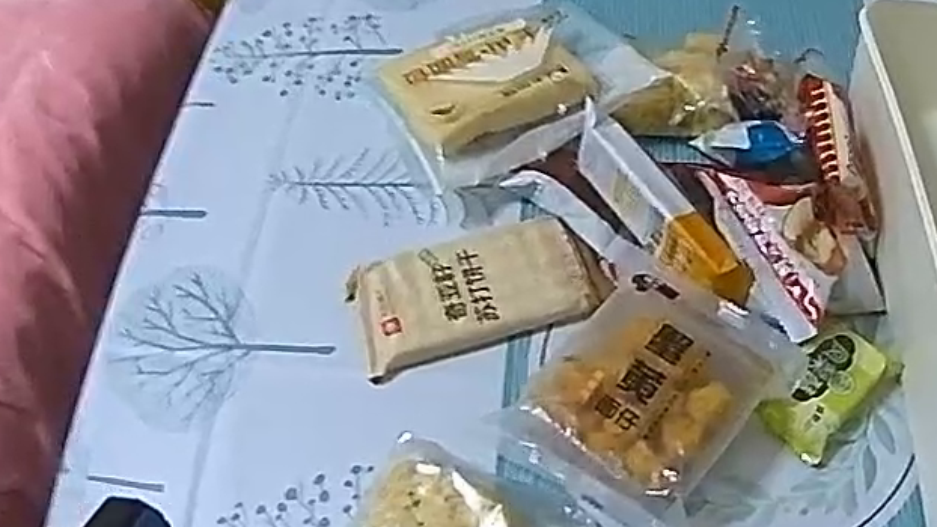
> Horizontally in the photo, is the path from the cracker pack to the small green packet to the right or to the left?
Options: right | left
right
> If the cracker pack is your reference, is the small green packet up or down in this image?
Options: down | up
down
